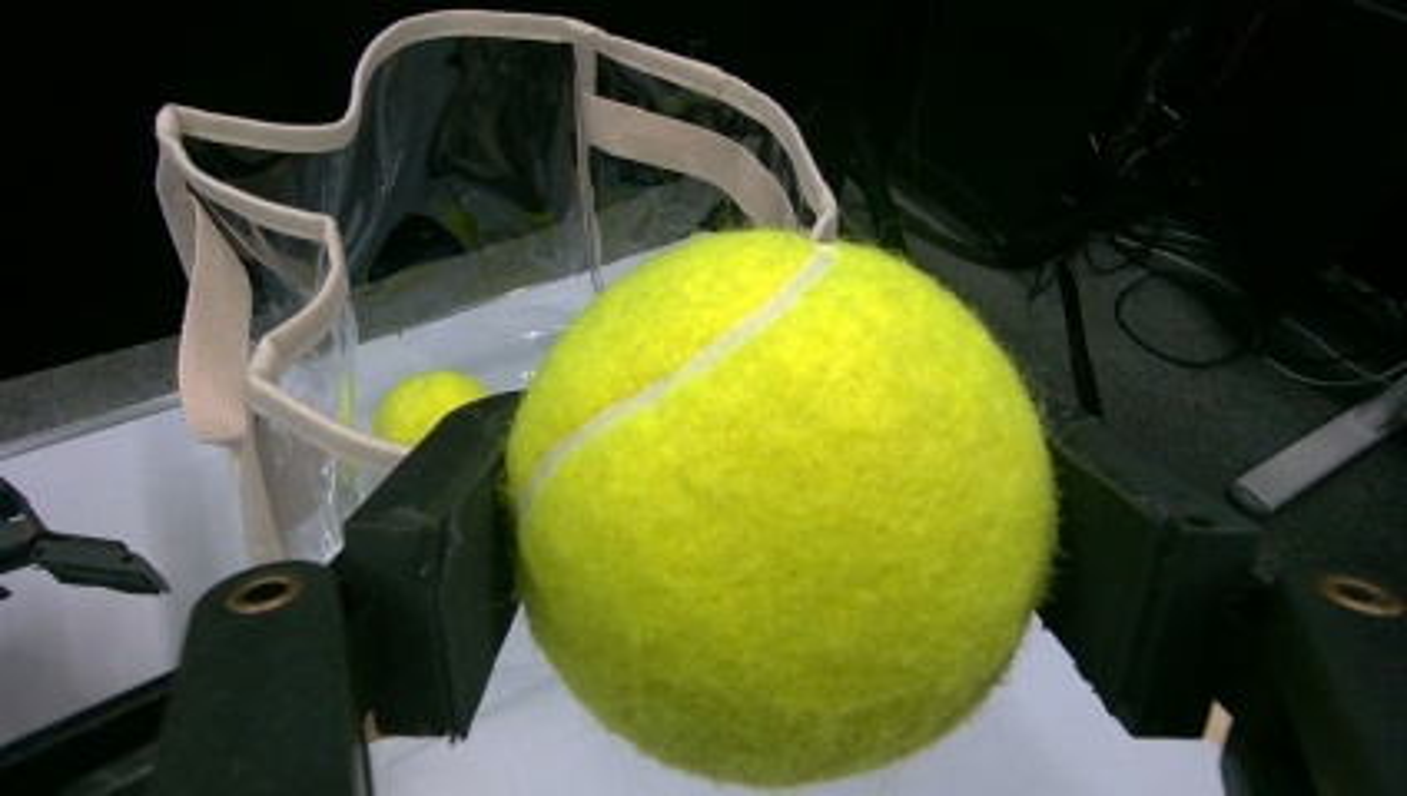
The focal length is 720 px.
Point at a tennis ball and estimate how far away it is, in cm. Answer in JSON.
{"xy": [778, 485], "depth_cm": 6.6}
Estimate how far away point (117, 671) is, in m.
0.330
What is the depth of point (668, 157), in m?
0.360
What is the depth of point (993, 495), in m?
0.071
